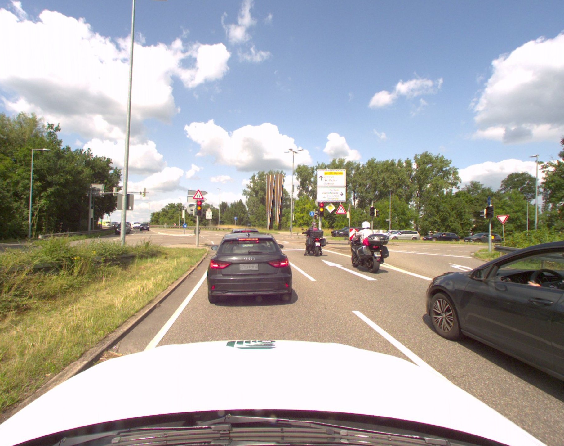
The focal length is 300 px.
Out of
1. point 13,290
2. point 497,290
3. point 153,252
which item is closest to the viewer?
point 497,290

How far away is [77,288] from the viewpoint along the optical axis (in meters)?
5.44

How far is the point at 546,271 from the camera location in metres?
3.50

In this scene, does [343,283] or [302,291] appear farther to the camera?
[343,283]

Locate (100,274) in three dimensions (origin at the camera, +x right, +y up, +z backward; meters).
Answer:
(-4.57, -1.27, -7.04)

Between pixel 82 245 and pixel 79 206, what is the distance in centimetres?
3812

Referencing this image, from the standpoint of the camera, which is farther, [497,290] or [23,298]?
[23,298]

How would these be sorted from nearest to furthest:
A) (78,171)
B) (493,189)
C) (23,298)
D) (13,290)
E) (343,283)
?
1. (23,298)
2. (13,290)
3. (343,283)
4. (78,171)
5. (493,189)

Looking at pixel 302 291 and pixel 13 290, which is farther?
pixel 302 291

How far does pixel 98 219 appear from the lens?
61.0 meters

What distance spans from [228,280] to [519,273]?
4.19 meters

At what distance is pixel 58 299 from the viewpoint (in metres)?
4.46

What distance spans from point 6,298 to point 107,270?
3.53 metres

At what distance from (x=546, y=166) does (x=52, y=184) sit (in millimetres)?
53050

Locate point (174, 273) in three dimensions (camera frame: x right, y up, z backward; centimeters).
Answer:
(-324, -148, -860)

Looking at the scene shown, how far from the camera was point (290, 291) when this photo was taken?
19.4ft

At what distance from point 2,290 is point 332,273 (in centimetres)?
815

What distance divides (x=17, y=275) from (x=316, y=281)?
6.60 metres

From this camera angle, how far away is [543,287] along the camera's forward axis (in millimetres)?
3372

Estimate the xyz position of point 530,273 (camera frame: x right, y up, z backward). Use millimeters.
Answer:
(2702, -554, -3672)

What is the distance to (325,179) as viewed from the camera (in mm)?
24154

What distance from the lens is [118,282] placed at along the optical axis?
22.4 ft

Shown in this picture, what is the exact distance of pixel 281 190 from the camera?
211 ft
